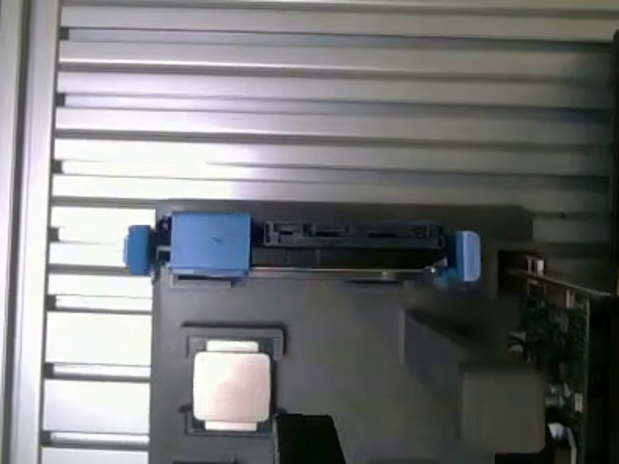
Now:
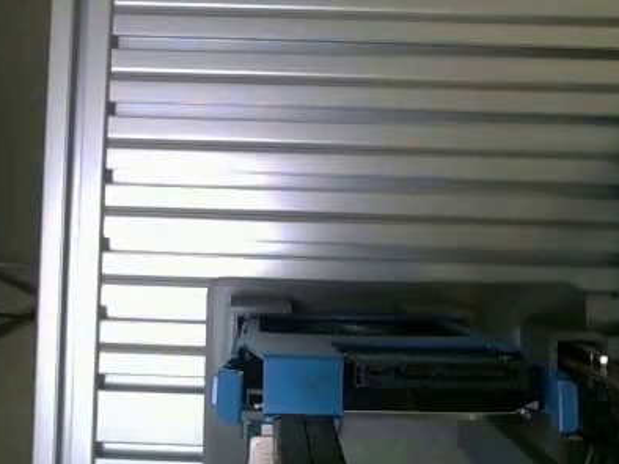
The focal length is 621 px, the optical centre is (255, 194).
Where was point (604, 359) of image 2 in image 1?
[540, 262]
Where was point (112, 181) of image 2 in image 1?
[63, 105]
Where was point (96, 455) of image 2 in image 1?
[45, 376]
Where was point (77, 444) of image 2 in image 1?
[27, 368]
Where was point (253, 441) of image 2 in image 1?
[198, 357]
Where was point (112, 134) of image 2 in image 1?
[63, 58]
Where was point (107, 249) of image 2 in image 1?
[57, 171]
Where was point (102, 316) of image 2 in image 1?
[53, 238]
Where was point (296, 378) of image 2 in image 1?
[203, 234]
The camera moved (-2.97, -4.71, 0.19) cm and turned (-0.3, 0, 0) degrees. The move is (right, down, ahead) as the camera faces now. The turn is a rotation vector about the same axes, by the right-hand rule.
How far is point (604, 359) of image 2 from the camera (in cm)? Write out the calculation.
Same point in image 1: (540, 262)
Lens distortion: small
With the camera's turn undone = (540, 262) rotated by (0.3, 0, 0) degrees = (540, 259)
Shift in y = 259 − 359 = -100 px
Pixels from centre = 259 − 194 = 65 px
Depth = (focal length × move down − pixels from centre × move ahead) / shift = (621 × (-4.71) − 65 × 0.19) / (-100) = (-2924.91 − 12.35) / (-100) = -2937.26 / (-100) = 29.4 cm
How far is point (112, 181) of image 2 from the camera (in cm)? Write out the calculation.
Same point in image 1: (63, 105)
Lens distortion: small
With the camera's turn undone = (63, 105) rotated by (0.3, 0, 0) degrees = (63, 102)
Shift in y = 102 − 181 = -79 px
Pixels from centre = 102 − 194 = -92 px
Depth = (focal length × move down − pixels from centre × move ahead) / shift = (621 × (-4.71) − (-92) × 0.19) / (-79) = (-2924.91 − (-17.48)) / (-79) = -2907.43 / (-79) = 36.8 cm
